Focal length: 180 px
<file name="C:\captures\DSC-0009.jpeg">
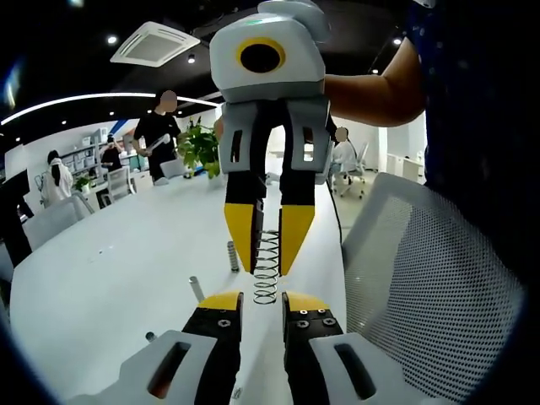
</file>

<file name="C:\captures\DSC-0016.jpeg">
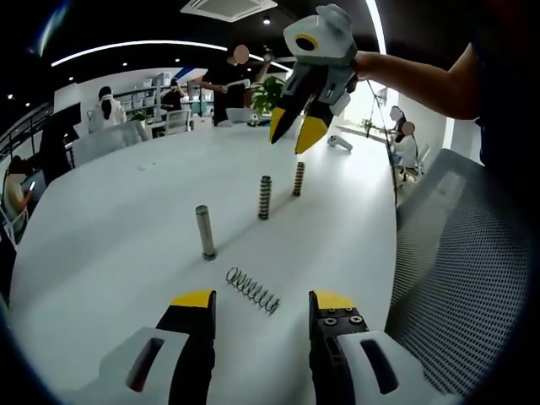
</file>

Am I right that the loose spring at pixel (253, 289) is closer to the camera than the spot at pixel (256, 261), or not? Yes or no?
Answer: Yes
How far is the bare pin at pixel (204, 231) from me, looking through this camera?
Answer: 16 cm
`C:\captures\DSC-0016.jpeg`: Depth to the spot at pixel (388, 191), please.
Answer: 37 cm
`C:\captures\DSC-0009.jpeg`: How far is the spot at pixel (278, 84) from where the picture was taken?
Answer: 10 cm
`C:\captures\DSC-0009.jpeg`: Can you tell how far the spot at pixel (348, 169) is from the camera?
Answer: 298 cm
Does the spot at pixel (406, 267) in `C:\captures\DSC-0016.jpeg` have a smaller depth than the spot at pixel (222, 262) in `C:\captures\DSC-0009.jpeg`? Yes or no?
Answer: Yes
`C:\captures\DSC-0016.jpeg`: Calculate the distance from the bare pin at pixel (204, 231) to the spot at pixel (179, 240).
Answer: 6 cm
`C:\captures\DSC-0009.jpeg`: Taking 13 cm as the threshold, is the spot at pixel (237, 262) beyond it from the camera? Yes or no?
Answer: Yes
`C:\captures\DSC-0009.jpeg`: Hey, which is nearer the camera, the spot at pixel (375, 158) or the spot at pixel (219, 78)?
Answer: The spot at pixel (219, 78)
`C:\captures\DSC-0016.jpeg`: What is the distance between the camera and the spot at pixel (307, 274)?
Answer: 17 cm
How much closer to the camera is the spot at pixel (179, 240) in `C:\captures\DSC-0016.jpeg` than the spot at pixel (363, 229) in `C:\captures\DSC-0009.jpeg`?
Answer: 10 cm
